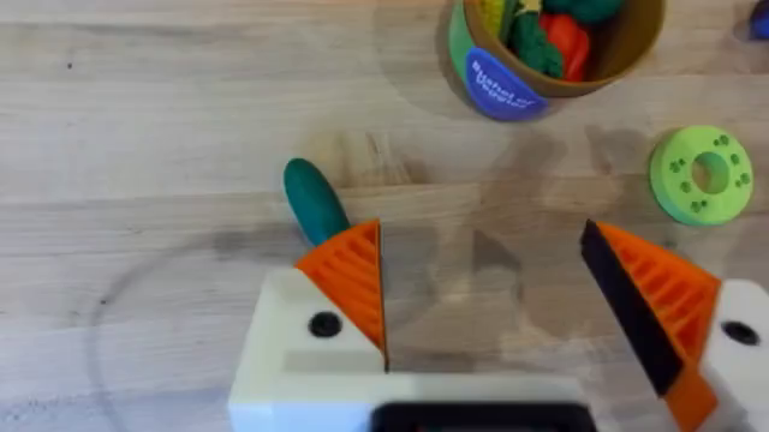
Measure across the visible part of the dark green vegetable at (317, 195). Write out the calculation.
Actual span: about 3.2 cm
Edges: (292, 208), (331, 188)
Span in the image = sqrt((331 - 292)^2 + (208 - 188)^2) = 44 px
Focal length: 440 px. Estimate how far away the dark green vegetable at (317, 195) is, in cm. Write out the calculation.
Depth = focal length * actual span / span in the image = 440 * 3.2 / 44 = 32.0 cm
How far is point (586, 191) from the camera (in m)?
0.379
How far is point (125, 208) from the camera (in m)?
0.323
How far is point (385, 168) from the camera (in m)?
0.354
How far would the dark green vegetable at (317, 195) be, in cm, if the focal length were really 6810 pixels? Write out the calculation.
Depth = focal length * actual span / span in the image = 6810 * 3.2 / 44 = 495.3 cm
